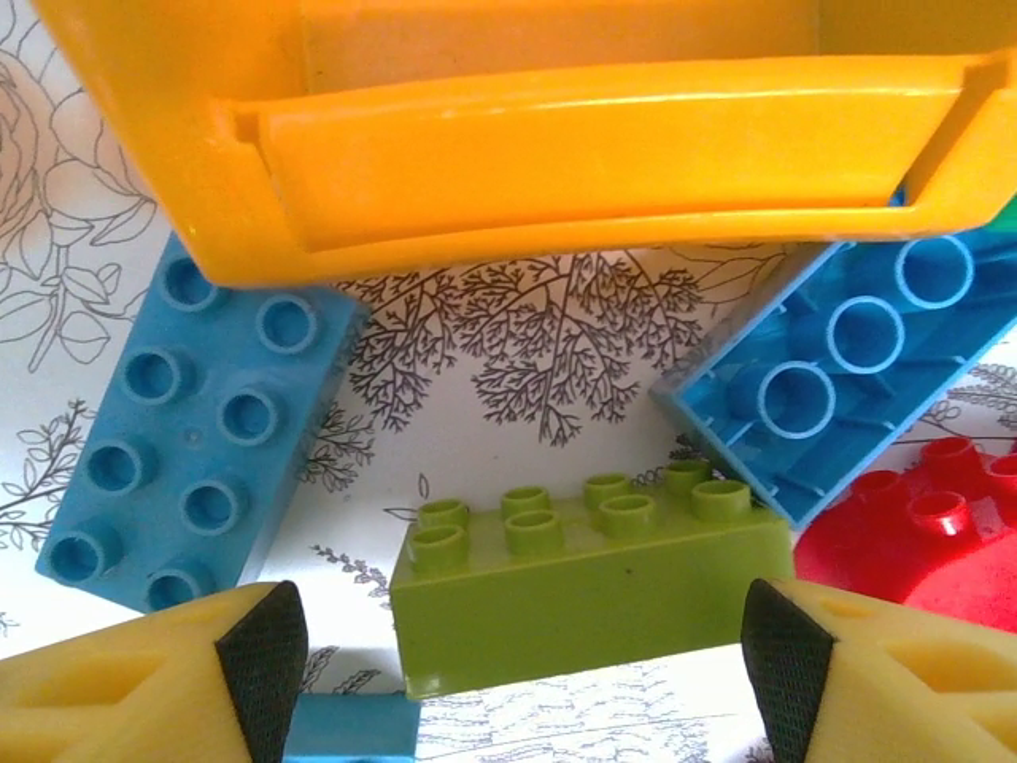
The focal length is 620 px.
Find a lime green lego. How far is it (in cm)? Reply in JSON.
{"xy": [542, 587], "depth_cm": 9.5}
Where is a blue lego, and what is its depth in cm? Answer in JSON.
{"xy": [860, 333], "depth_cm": 11.0}
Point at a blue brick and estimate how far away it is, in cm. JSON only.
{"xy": [337, 727], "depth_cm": 11.7}
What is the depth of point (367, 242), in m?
0.088
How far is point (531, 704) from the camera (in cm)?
13.0
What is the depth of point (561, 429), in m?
0.125
